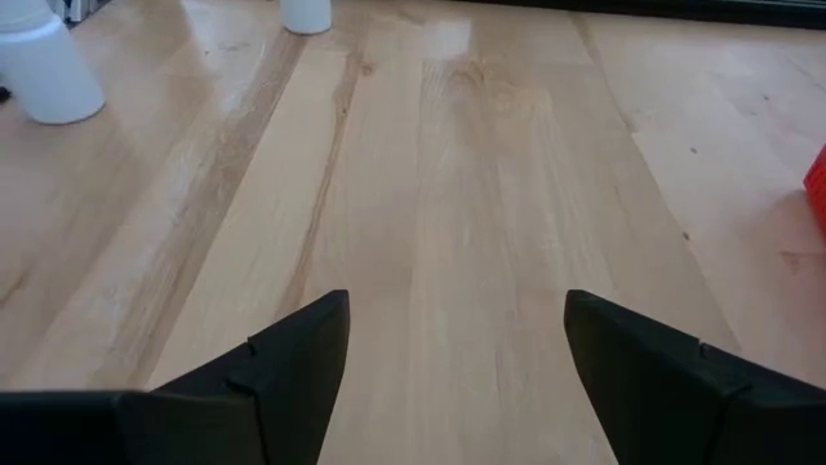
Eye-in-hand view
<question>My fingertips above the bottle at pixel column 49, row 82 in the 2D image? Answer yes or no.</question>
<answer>no</answer>
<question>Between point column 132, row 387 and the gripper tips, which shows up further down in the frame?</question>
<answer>point column 132, row 387</answer>
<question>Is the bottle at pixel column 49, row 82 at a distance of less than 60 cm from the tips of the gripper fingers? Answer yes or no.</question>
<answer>yes</answer>
